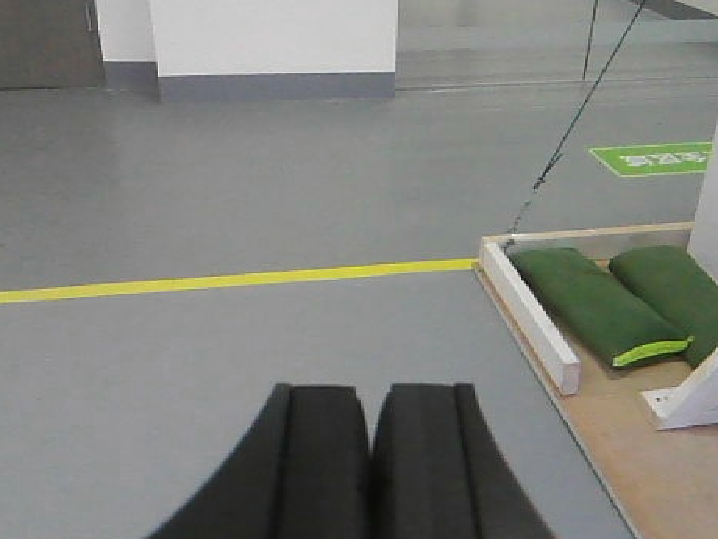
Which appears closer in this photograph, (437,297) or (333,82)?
(437,297)

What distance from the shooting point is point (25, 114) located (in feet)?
9.694

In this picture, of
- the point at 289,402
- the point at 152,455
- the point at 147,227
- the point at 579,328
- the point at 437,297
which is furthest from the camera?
the point at 147,227

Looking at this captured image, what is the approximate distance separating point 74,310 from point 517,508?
1.797 m

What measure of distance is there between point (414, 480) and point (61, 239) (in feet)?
6.982

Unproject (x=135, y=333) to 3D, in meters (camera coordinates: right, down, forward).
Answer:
(-0.487, 0.139, 1.699)

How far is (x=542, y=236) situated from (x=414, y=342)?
1.554 ft

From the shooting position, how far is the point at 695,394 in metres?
1.370

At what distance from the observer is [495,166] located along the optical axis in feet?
8.283

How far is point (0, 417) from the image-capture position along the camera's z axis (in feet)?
4.798

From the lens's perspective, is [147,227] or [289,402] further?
[147,227]

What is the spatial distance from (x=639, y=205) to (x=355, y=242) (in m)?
0.889

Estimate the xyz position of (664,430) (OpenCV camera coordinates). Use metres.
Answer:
(0.551, 0.290, 1.400)

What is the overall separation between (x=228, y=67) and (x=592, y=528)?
235.6 cm

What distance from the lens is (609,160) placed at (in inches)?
102.27

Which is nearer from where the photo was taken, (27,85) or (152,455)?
(152,455)

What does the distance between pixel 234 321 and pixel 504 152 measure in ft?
4.231

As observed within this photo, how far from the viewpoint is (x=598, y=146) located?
2714 mm

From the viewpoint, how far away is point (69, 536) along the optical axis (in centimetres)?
122.4

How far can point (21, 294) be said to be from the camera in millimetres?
1839

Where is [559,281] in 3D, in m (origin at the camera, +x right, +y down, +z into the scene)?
(0.445, 0.028, 1.708)

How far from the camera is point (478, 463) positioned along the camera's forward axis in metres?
0.118

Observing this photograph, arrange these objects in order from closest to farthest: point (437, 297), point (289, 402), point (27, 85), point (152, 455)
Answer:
point (289, 402)
point (152, 455)
point (437, 297)
point (27, 85)
